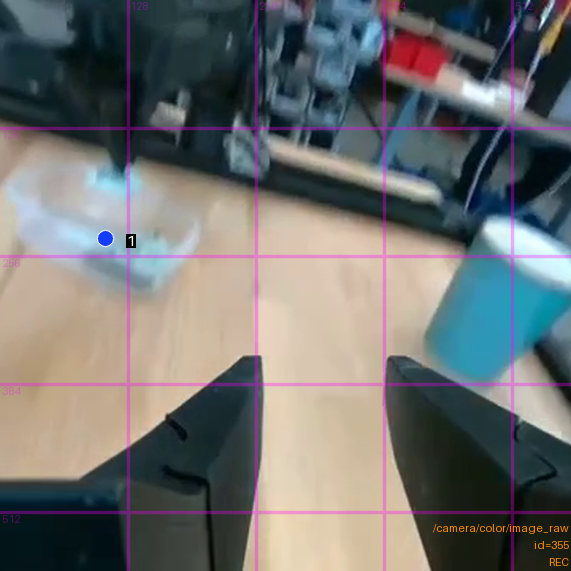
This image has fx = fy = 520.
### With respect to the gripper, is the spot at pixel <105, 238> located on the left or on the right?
left

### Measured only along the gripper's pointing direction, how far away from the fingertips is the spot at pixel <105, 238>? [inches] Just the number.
11.0

